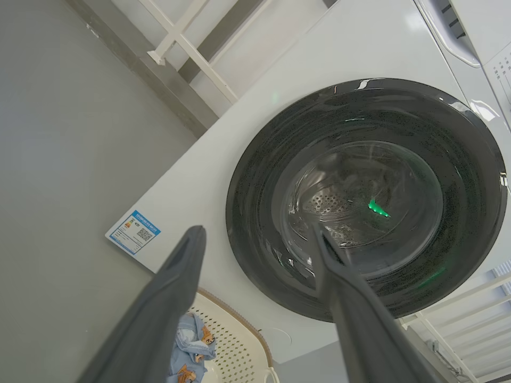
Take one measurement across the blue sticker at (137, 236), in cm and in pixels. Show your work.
True size ~ 6.2 cm
Edges: (123, 222), (145, 244)
Size in the image = sqrt((145 - 123)**2 + (244 - 222)**2) = 31 px
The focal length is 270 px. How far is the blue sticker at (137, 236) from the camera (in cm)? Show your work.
Distance from the camera = focal length * true size / size in the image = 270 * 6.2 / 31 = 54.0 cm
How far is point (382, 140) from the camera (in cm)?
40.7
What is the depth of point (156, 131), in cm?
93.5
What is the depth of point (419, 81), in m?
0.362
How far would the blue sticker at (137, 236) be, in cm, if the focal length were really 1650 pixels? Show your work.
Distance from the camera = focal length * true size / size in the image = 1650 * 6.2 / 31 = 330.0 cm
